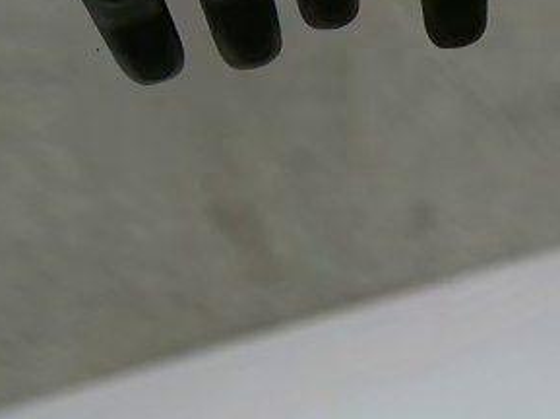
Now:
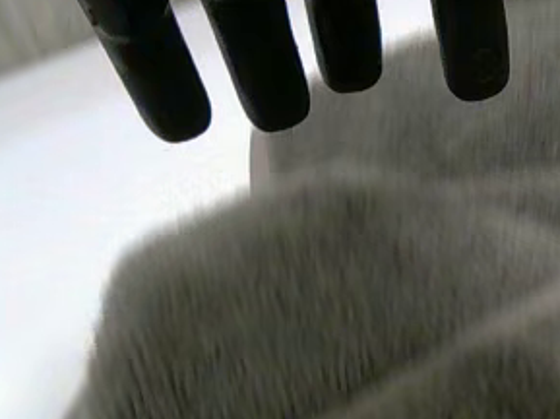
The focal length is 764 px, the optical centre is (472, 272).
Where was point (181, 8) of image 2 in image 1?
[350, 309]
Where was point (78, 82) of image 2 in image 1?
[254, 377]
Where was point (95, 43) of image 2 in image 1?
[273, 333]
